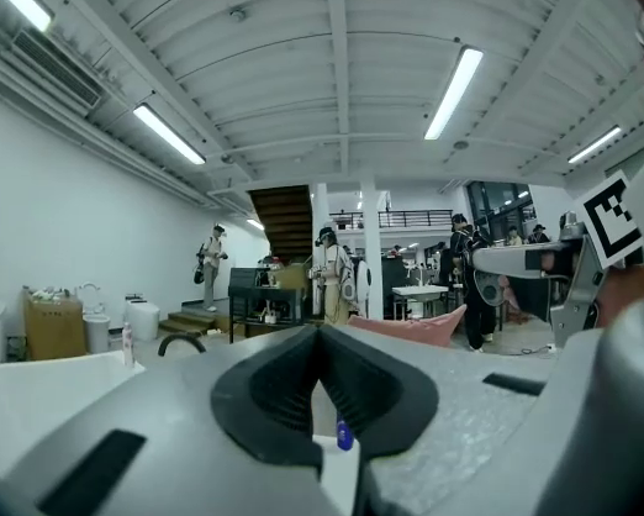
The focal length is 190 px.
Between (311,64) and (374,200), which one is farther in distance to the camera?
(374,200)

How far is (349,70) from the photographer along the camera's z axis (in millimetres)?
1224

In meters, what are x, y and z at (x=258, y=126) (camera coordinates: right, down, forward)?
(-0.821, -1.683, 1.950)

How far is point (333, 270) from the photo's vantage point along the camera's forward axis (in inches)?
74.82

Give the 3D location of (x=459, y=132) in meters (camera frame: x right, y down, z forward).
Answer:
(1.996, -1.704, 1.930)

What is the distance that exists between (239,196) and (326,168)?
2.196 m

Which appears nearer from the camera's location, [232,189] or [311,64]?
[311,64]

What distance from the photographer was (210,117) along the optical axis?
1666 millimetres

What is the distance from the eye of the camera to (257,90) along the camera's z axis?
4.596ft

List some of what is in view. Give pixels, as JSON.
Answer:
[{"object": "blue bottle", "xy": [343, 435]}]

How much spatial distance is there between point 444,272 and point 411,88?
10.598 feet

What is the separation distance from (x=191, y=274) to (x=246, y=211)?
2.041 m

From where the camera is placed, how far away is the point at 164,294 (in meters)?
2.853

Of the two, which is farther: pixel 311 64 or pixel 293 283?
pixel 293 283

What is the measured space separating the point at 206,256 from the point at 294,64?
3532 mm

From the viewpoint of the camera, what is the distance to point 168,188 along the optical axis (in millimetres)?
2578

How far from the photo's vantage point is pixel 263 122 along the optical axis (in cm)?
189.0

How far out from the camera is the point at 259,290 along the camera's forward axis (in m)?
2.442
